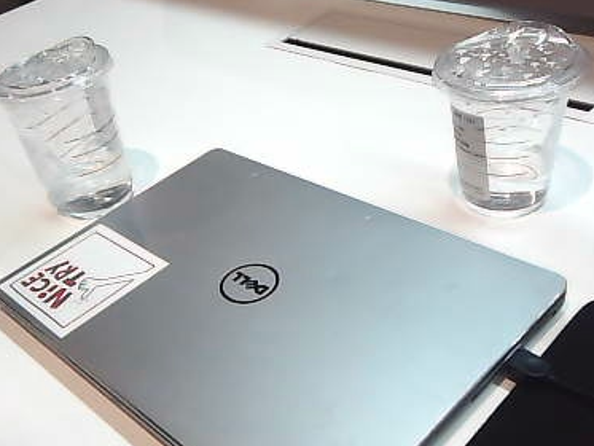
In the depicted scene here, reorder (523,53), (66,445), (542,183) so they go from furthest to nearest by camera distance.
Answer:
1. (542,183)
2. (523,53)
3. (66,445)

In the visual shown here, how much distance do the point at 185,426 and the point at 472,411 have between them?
0.507 ft

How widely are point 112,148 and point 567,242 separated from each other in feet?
1.161

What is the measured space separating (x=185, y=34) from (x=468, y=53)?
1.683 ft

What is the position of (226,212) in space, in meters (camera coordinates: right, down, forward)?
(-0.053, -0.008, 0.547)

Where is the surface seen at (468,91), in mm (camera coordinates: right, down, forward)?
(108, -83, 472)

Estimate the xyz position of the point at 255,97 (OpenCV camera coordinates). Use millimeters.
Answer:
(-43, -128, 748)

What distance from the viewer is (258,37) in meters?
0.882

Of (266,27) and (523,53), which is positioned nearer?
(523,53)

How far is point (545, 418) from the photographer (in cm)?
37.6

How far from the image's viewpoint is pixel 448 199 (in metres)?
0.556

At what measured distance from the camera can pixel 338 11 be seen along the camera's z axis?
35.87 inches

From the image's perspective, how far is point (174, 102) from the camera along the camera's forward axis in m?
0.770

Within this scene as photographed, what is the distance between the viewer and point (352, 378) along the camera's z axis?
0.398 m

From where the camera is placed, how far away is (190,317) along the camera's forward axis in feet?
1.493

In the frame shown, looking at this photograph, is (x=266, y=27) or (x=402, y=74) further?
(x=266, y=27)

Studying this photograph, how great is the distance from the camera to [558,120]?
49.3cm

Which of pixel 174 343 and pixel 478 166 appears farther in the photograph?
pixel 478 166

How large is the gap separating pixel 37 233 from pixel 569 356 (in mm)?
419

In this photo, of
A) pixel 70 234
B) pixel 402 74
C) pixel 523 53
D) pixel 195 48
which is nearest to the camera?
pixel 523 53

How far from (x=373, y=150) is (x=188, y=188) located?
0.164m

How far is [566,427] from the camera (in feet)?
1.212

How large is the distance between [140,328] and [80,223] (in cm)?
18.1
